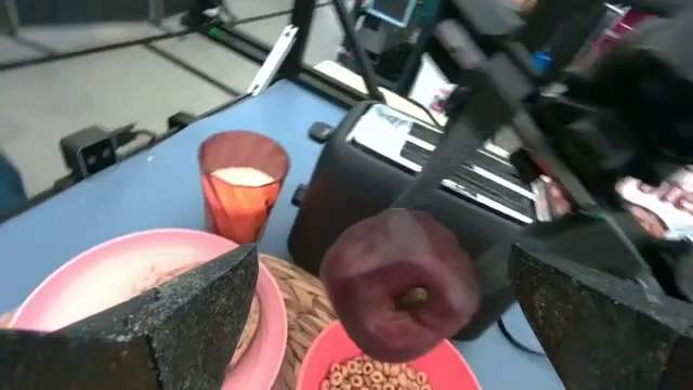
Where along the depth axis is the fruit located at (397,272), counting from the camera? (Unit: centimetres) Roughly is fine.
13 centimetres
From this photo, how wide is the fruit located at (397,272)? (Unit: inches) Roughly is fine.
2 inches
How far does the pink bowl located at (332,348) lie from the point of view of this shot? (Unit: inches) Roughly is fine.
12 inches
